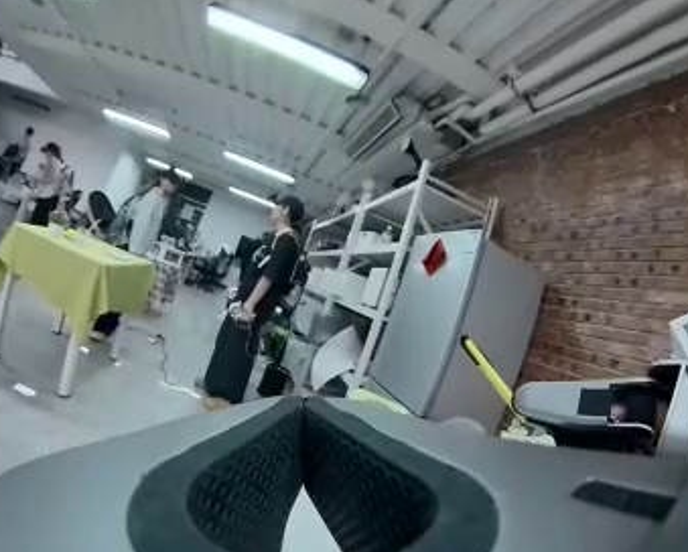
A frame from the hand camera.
As the crow flies, the surface at x=315, y=216 to the surface at x=500, y=285 is thirteen feet.
The surface at x=281, y=258 sits six feet from the camera.
Looking through the camera, the surface at x=500, y=285 is about five feet away.
The surface at x=315, y=216 sits seventeen feet from the camera.
A straight line from the surface at x=228, y=134 to the surface at x=465, y=372 would be fifteen feet long.
Looking at the surface at x=337, y=11 and the surface at x=465, y=372, the camera sits closer to the surface at x=465, y=372.
Relative to the camera, the surface at x=228, y=134 sits at a depth of fourteen feet.
